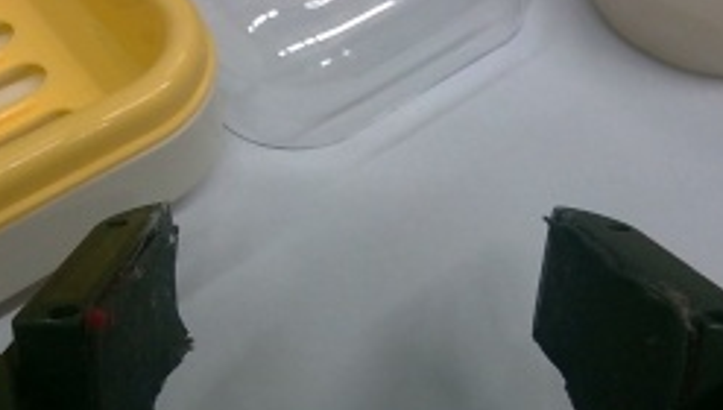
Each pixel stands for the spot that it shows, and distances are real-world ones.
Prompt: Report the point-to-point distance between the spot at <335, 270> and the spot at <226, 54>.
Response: 6.6 cm.

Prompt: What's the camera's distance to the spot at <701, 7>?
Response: 15.2 cm.

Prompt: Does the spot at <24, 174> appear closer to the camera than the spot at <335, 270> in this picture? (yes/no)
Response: Yes.

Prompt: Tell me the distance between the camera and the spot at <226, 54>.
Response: 16.0 cm.

